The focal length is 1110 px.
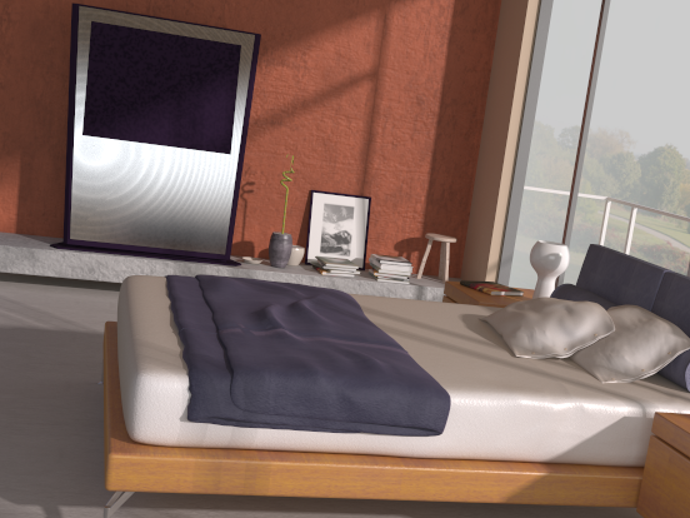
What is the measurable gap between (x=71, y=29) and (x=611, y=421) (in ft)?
16.2

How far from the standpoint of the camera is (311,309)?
4802 mm

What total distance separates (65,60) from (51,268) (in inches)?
57.3

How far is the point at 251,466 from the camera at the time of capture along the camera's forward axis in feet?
12.0

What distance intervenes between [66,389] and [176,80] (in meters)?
2.96

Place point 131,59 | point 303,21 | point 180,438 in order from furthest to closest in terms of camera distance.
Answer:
point 303,21 → point 131,59 → point 180,438

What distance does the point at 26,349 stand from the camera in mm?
5949

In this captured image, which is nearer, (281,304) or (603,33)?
(281,304)

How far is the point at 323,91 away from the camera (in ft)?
27.2

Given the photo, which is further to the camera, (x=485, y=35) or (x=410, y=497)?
(x=485, y=35)

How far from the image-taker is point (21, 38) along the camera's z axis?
7822mm

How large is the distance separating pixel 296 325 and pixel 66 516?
1.15m

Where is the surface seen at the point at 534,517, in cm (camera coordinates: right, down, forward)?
(75, 102, 429)

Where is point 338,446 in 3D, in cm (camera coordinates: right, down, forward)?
(-2, 64, 378)

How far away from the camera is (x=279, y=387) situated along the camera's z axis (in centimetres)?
368

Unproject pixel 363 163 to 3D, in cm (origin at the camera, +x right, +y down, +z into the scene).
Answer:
(14, -71, 842)

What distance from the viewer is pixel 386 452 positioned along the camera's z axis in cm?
383

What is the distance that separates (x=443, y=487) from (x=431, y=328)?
1209 mm

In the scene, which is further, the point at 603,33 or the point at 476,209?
the point at 476,209

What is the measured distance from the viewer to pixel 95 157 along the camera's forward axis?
24.9 ft

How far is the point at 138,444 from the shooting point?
3.67 m

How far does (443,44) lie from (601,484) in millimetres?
5078

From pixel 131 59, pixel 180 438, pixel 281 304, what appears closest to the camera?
pixel 180 438
